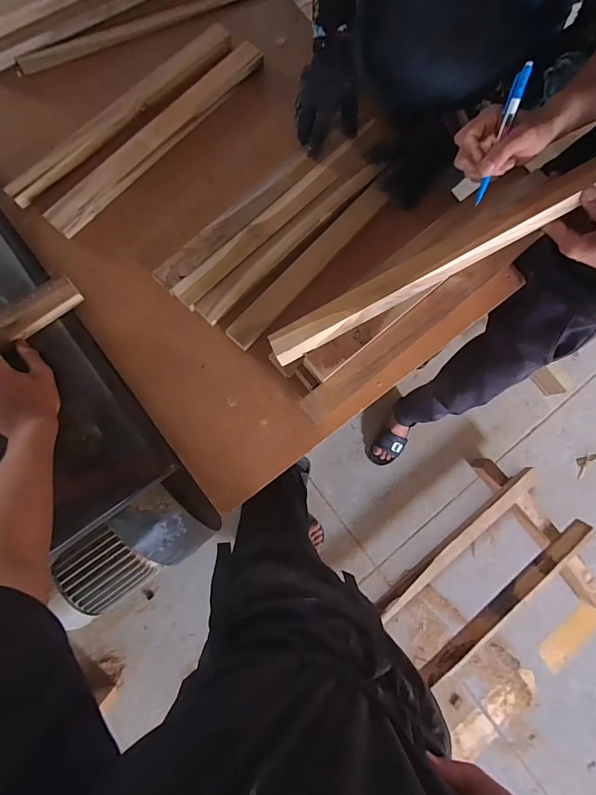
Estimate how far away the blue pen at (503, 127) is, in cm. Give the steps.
Edge pixels: (529, 61), (475, 201)
Real span across the line of sight ≈ 17.5 cm
Apparent span = √((529 - 475)² + (201 - 61)²) = 150 px
Focal length ≈ 390 px
Distance = focal length · real span / apparent span = 390 · 17.5 / 150 = 45.5 cm
